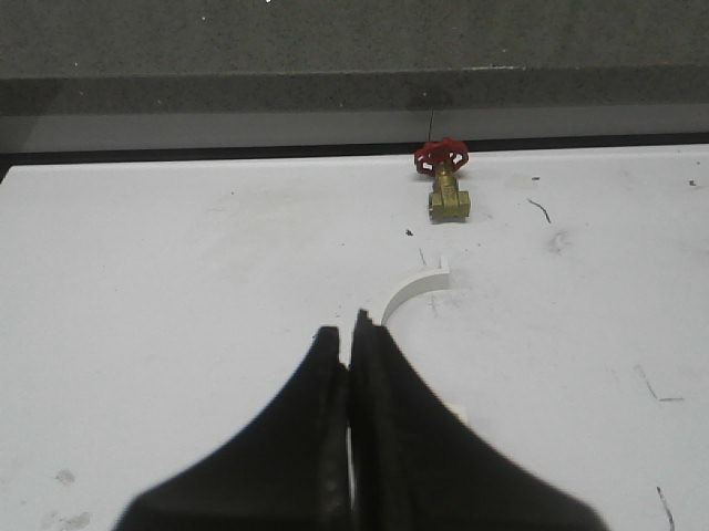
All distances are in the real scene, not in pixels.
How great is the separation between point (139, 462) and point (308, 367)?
0.964ft

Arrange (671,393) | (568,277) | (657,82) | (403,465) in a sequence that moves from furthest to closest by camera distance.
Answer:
(657,82), (568,277), (671,393), (403,465)

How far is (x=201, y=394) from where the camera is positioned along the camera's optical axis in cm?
37.4

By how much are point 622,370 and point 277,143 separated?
1.206 feet

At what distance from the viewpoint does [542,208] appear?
1.631 ft

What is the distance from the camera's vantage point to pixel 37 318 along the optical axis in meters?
0.42

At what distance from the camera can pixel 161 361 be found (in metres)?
0.39

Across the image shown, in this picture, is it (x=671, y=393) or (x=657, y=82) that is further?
(x=657, y=82)

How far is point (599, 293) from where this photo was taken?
1.417ft

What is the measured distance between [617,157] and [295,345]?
0.38m

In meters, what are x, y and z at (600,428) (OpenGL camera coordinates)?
(0.160, -0.122, -0.357)

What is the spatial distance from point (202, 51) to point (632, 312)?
43.7cm

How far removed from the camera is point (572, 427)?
0.36 m

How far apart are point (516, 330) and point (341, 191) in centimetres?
20.6

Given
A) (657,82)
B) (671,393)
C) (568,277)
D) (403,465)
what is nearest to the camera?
(403,465)

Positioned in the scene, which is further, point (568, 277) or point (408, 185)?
point (408, 185)

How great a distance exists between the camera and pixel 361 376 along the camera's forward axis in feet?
0.34

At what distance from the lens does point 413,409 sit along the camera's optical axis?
3.28 inches

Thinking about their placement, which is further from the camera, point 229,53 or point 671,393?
point 229,53

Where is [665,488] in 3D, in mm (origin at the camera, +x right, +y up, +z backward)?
(187, -150, -330)

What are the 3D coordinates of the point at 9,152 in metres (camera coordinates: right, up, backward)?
(-0.345, 0.089, -0.546)

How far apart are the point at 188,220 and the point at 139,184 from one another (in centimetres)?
7.5

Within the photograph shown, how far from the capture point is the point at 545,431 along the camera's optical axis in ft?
1.17
